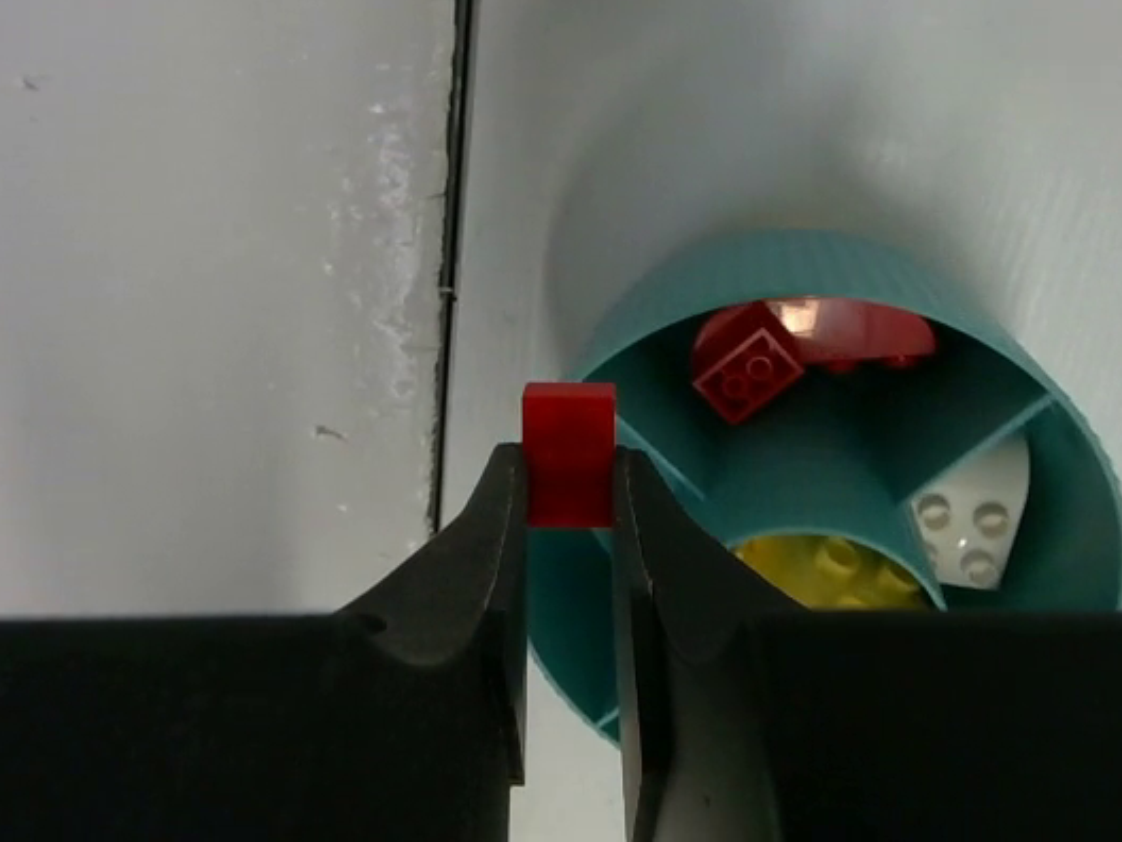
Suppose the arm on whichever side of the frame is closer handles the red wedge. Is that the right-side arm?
yes
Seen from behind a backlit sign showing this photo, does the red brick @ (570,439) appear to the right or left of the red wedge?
right
